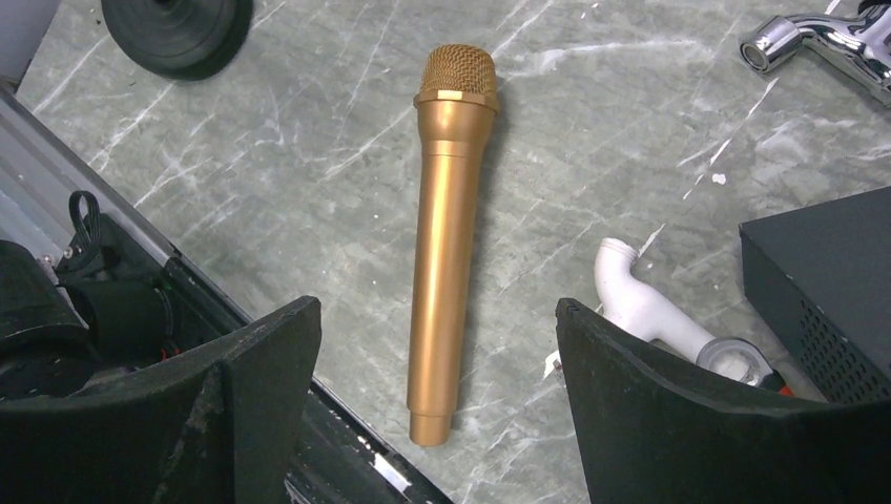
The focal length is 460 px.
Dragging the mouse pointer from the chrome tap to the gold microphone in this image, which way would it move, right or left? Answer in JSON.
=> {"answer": "left"}
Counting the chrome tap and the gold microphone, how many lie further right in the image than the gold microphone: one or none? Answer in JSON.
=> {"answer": "one"}
